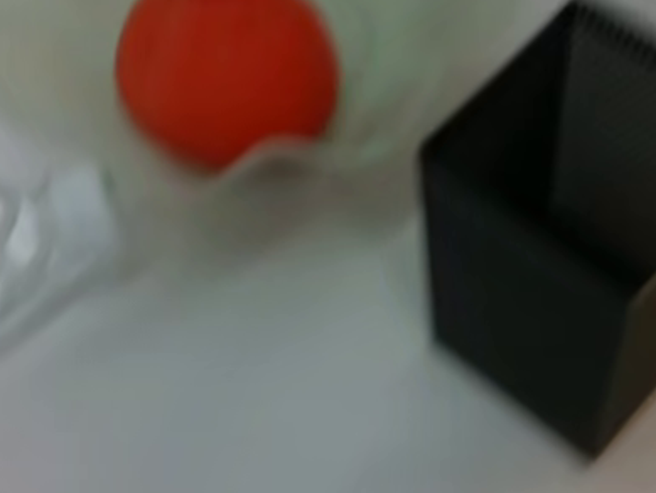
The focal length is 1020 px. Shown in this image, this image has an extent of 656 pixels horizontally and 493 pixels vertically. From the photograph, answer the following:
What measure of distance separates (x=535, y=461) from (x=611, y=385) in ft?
0.184

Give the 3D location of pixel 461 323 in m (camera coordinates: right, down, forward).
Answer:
(0.044, 0.025, 0.333)

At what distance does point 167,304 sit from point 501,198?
0.133m

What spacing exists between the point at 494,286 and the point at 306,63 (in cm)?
12.3

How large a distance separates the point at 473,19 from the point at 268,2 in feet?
0.275

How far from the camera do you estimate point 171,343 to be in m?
0.374

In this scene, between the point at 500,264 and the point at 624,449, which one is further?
the point at 624,449

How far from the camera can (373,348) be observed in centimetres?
36.2

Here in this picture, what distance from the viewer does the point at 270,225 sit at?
39.4 cm

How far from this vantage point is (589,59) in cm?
30.0

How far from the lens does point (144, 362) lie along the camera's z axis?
1.222 feet

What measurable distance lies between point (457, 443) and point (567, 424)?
3.8cm

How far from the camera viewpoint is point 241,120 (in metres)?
0.366

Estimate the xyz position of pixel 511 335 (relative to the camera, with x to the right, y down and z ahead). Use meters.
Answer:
(0.056, 0.027, 0.310)

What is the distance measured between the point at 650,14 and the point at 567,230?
11.6 centimetres

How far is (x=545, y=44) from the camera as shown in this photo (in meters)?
0.287

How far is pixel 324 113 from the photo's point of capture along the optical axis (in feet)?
1.263

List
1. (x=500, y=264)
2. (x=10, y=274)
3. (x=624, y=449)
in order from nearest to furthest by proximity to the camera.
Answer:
(x=500, y=264) → (x=624, y=449) → (x=10, y=274)

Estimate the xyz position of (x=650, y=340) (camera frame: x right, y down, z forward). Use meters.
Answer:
(0.092, 0.027, 0.287)

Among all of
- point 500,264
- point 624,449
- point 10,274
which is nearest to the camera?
point 500,264

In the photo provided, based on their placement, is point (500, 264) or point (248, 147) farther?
point (248, 147)

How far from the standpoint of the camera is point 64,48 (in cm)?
42.4

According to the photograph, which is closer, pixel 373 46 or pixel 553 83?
pixel 553 83
